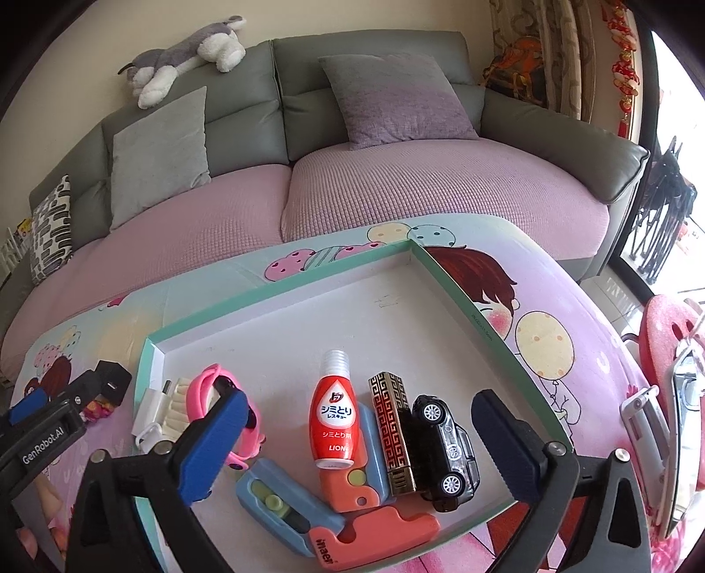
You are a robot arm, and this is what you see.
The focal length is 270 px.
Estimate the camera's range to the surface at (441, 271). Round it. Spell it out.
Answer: twenty-two centimetres
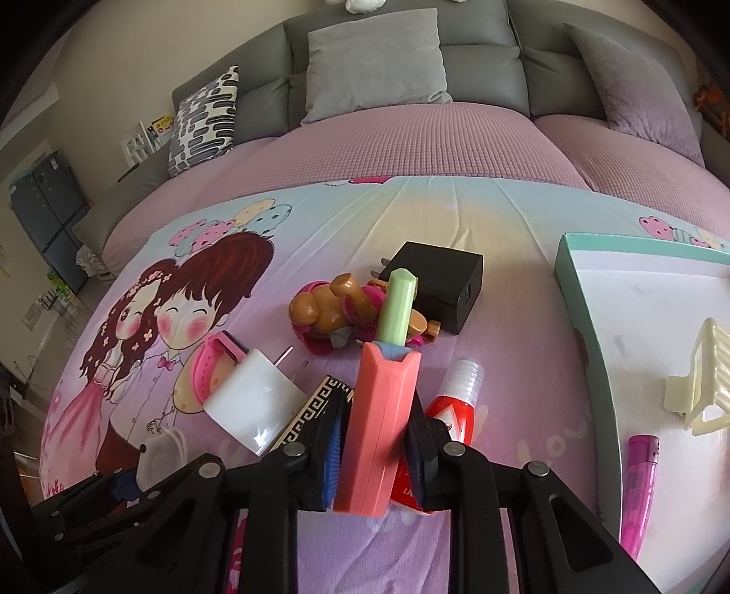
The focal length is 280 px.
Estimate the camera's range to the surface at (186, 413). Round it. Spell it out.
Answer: sixteen centimetres
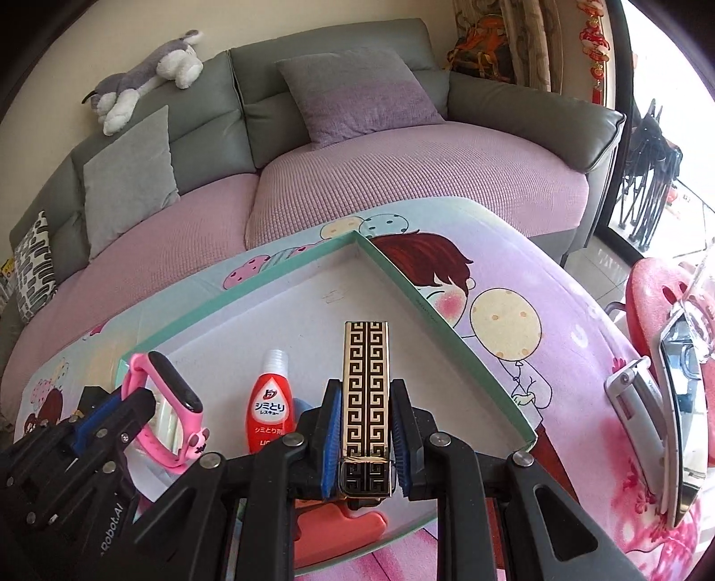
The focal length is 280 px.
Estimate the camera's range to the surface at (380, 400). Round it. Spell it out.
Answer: eleven centimetres
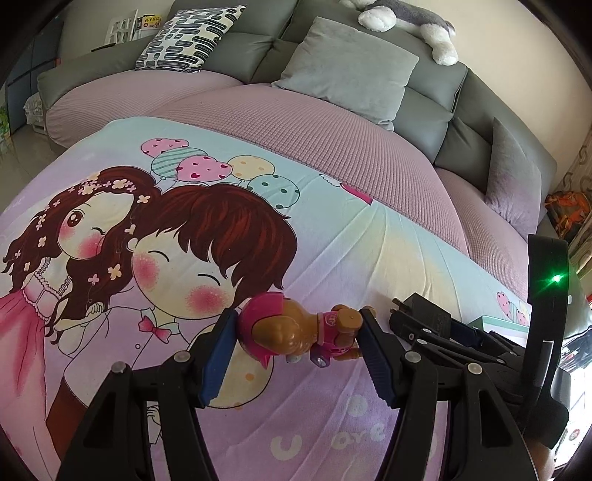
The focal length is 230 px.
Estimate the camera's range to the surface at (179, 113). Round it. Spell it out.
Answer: thirty-four centimetres
